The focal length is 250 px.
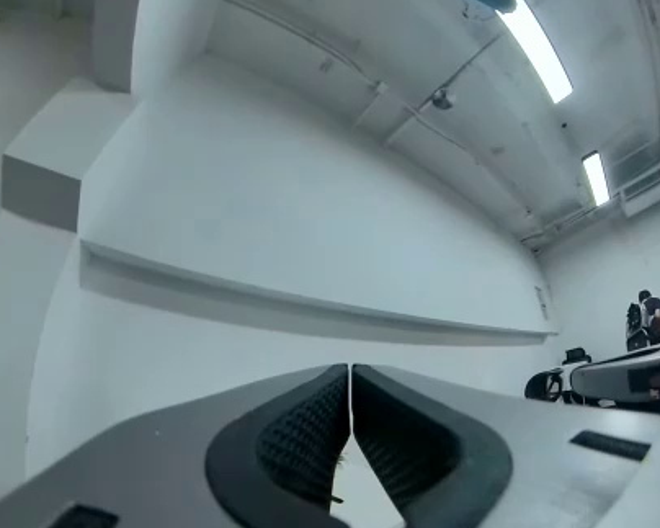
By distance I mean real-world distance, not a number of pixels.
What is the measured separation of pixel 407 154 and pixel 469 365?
6.964 ft

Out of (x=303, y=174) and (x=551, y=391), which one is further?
(x=303, y=174)

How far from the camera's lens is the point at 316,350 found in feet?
4.189

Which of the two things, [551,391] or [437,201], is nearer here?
[551,391]

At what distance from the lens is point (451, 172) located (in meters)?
2.495

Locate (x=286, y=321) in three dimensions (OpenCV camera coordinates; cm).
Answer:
(-22.3, 29.5, 125.6)

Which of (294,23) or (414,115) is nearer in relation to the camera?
(294,23)

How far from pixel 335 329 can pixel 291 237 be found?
1.865ft

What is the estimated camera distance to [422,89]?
182.3 centimetres

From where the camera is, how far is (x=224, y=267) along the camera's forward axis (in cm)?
103.2

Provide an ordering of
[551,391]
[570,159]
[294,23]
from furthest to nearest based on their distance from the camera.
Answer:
[570,159] > [294,23] > [551,391]

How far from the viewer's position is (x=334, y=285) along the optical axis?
1.296m

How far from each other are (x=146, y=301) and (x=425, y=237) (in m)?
1.916

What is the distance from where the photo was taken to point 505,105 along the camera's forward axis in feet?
6.022

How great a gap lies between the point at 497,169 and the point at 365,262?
2530mm

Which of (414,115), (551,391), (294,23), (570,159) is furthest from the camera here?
(570,159)

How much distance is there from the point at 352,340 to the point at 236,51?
7.388 feet

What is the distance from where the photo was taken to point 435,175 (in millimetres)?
2561

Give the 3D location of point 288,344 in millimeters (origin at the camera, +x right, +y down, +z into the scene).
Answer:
(-210, 403, 1216)

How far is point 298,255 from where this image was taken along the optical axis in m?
1.249

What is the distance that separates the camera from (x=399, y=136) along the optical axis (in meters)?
2.136

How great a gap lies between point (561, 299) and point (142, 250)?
222.88 inches

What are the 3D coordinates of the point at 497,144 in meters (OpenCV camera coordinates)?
(1.920, -1.360, 2.277)
